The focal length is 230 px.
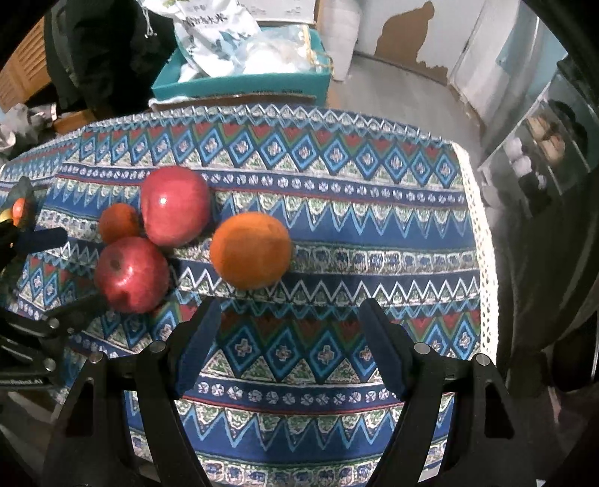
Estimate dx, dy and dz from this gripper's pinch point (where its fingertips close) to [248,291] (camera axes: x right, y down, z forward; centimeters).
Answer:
(-3.8, 0.7, 7.0)

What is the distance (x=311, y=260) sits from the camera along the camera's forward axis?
8.32 inches

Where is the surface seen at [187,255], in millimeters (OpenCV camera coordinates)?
(-99, 12, 207)

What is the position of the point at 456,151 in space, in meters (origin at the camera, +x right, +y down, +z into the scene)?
(0.226, -0.124, 0.236)

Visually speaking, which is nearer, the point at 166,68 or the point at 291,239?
the point at 291,239

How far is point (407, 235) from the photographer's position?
0.22m

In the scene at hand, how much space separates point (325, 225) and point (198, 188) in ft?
0.40

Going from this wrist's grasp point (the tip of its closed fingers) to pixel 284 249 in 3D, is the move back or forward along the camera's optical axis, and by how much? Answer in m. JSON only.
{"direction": "forward", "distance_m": 0.040}

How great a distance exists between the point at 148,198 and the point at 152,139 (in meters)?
0.14

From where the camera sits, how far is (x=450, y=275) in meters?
0.19

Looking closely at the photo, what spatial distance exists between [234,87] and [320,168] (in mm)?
266

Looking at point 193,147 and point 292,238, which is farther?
point 193,147

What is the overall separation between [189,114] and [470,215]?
364mm

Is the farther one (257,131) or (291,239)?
(257,131)

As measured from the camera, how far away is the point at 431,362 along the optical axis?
0.204 ft

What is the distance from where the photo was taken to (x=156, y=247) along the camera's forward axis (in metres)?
0.17

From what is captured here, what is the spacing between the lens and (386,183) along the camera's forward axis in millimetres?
238

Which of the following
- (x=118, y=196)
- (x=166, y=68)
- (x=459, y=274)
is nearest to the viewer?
(x=459, y=274)

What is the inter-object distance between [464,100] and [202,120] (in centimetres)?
165.3

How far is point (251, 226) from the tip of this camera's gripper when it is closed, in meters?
0.07

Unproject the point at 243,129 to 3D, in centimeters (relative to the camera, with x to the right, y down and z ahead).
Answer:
(-5.3, -13.1, 24.3)

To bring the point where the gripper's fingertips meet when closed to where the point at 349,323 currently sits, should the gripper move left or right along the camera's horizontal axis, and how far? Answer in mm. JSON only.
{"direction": "right", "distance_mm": 51}

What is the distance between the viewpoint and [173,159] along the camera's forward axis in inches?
9.38

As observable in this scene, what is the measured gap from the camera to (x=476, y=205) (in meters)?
0.21

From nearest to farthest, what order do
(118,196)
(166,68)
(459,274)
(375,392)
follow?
(375,392) → (459,274) → (118,196) → (166,68)

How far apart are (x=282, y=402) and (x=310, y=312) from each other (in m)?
0.08

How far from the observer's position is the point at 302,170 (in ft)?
0.79
